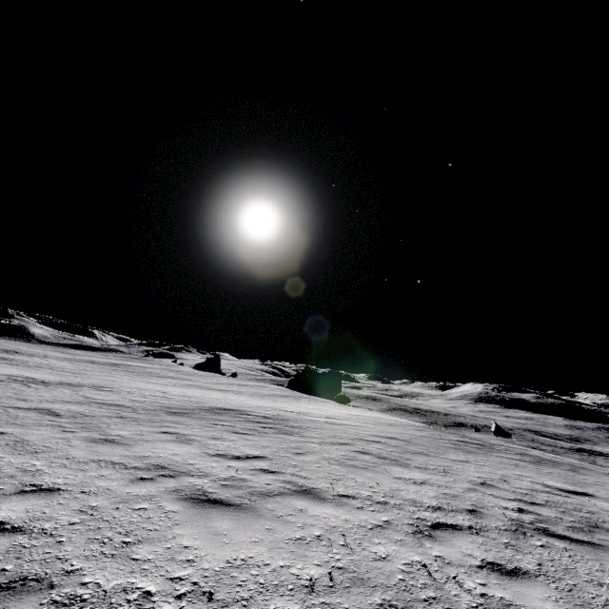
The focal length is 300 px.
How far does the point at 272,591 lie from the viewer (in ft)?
9.19

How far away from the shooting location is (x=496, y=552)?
414 cm

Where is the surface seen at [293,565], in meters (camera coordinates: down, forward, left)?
(2.77, 3.23, 0.12)

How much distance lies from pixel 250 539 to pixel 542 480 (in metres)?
10.8

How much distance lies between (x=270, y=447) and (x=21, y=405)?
925 centimetres

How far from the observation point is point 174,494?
4.63 meters

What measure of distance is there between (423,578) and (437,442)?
12688 millimetres

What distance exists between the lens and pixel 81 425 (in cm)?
847

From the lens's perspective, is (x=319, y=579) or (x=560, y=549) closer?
(x=319, y=579)

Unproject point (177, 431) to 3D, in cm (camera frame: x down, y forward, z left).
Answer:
(384, 921, 384)

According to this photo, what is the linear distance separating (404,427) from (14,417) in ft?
64.0

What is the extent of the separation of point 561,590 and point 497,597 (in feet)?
3.27

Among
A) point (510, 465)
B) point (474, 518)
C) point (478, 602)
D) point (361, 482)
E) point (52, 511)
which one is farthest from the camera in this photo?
point (510, 465)

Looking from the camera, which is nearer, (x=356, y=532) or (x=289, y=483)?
(x=356, y=532)

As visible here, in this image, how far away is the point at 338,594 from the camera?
2.87 metres

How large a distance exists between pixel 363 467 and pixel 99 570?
20.0 feet

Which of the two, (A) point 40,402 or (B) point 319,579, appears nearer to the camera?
(B) point 319,579

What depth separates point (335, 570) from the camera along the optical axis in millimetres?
3236

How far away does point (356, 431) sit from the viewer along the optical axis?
46.3 feet

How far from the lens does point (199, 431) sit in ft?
31.5

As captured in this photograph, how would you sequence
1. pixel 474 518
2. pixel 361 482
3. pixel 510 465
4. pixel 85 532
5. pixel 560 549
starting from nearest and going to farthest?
pixel 85 532
pixel 560 549
pixel 474 518
pixel 361 482
pixel 510 465

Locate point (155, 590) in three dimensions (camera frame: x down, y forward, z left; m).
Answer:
(2.47, 2.63, 1.29)

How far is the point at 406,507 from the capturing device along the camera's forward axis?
5285mm
